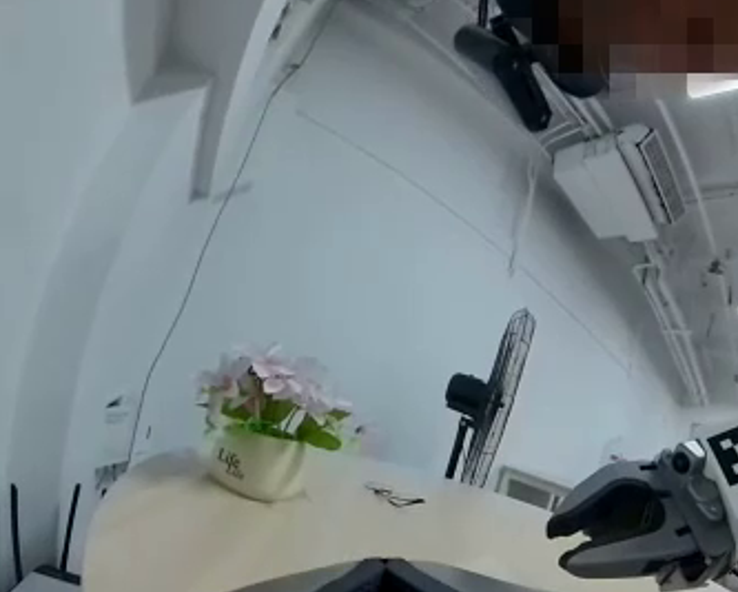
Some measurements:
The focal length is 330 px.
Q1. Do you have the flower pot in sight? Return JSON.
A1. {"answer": true}

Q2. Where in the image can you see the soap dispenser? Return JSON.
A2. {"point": null}

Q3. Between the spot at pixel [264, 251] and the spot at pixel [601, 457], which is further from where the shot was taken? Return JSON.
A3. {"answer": "spot at pixel [601, 457]"}

